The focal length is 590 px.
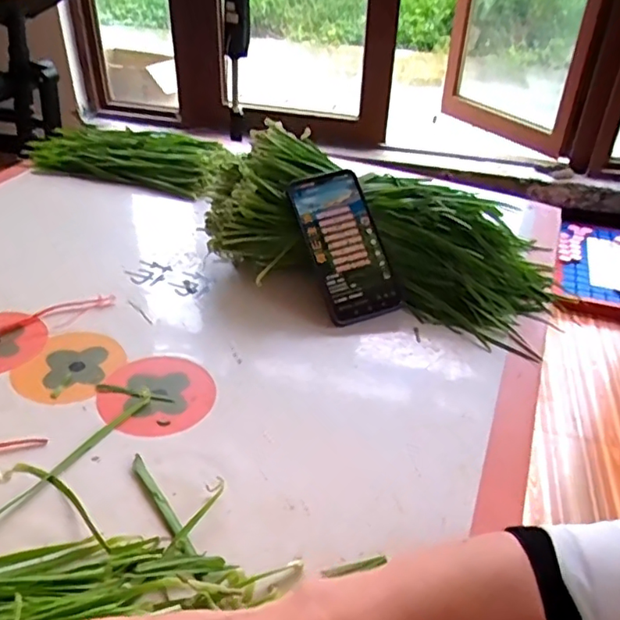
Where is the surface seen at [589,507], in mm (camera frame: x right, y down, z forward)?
(593, 418, 1241)

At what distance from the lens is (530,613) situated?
298mm

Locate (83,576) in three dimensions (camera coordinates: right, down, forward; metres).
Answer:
(-0.139, 0.164, 0.360)

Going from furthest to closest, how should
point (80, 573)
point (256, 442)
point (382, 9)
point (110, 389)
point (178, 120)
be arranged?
point (178, 120), point (382, 9), point (110, 389), point (256, 442), point (80, 573)

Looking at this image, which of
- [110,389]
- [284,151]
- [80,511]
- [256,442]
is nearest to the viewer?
[80,511]

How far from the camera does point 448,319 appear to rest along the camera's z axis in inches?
23.27

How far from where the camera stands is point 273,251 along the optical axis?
621 millimetres

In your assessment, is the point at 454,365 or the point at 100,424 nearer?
the point at 100,424

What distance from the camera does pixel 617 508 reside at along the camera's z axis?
1256 millimetres

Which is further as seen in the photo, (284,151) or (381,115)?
(381,115)

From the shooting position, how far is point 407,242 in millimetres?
608

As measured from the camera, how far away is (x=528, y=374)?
0.527 metres

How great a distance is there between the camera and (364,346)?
1.804 ft

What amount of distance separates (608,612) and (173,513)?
0.271 metres

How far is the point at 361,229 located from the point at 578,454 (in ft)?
3.379

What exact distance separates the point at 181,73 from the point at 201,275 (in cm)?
210.5

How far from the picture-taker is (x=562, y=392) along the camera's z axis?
1.491 metres

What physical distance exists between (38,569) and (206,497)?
11.3 cm

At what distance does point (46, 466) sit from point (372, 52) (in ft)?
6.924

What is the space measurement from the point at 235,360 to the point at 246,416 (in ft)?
0.231

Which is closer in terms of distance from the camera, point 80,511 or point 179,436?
point 80,511

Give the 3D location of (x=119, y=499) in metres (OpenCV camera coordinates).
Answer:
(-0.134, 0.133, 0.412)

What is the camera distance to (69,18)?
233.4cm
